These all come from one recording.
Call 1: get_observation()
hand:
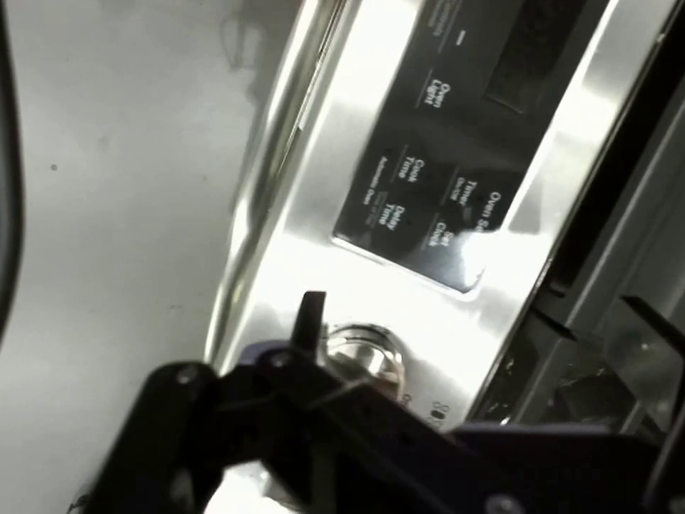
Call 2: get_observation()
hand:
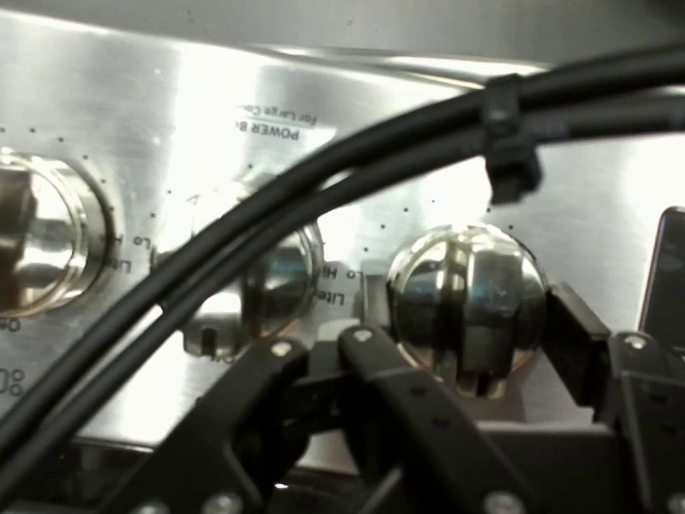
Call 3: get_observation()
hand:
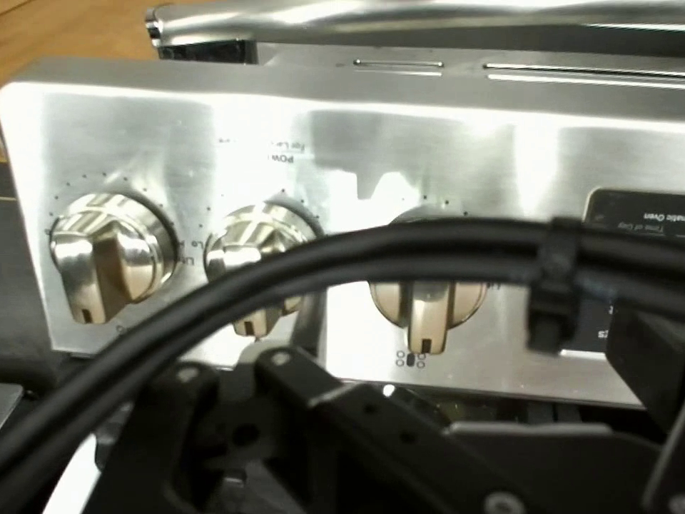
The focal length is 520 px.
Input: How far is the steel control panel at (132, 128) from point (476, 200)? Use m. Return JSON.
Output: {"answer_m": 0.146}
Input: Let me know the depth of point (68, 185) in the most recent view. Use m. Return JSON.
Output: {"answer_m": 0.242}
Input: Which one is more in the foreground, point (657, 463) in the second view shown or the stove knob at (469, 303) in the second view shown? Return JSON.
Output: {"answer": "point (657, 463) in the second view shown"}
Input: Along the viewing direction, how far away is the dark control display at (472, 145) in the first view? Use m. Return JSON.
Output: {"answer_m": 0.250}
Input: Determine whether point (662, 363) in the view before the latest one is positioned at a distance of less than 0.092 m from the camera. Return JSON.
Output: {"answer": false}
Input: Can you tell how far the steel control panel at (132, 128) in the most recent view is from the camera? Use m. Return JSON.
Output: {"answer_m": 0.224}
